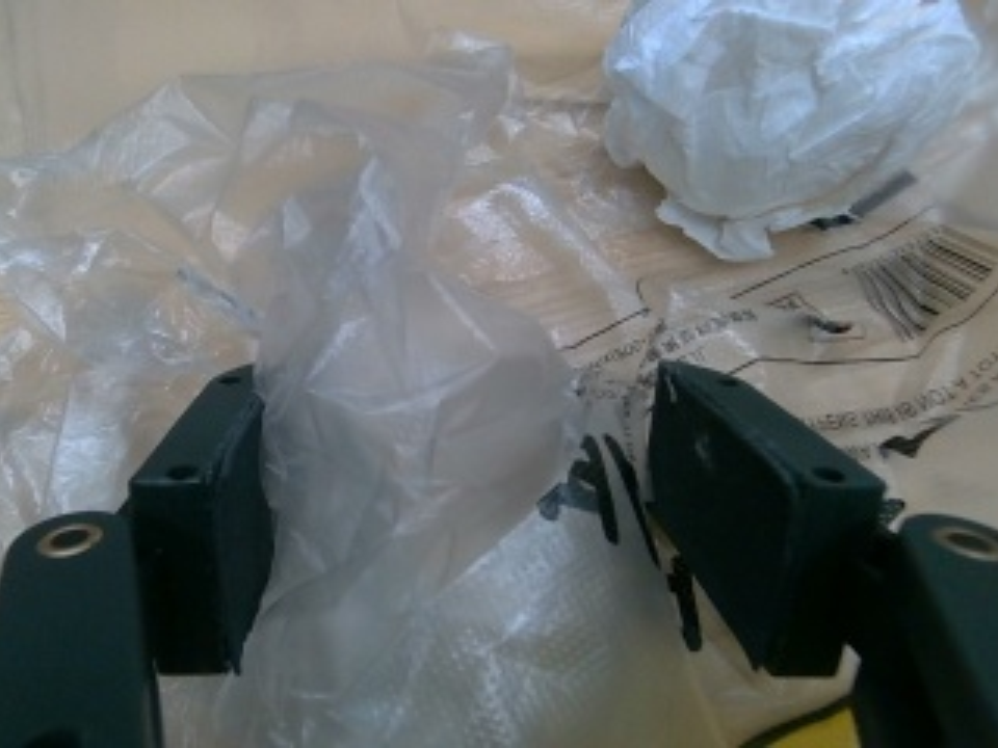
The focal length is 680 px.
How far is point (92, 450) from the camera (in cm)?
9.4
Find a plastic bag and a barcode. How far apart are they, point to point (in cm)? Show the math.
Plastic bag: pixel (784, 101), depth ≈ 11.3 cm
Barcode: pixel (934, 272), depth ≈ 11.2 cm
Difference in the image plane ≈ 3.8 cm
Depth difference = 11.3 − 11.2 = 0.1 cm
Distance = √(difference in the image plane² + depth difference²) = √(3.8² + 0.1²) = 3.8 cm
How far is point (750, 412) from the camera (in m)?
0.078
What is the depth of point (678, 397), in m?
0.088
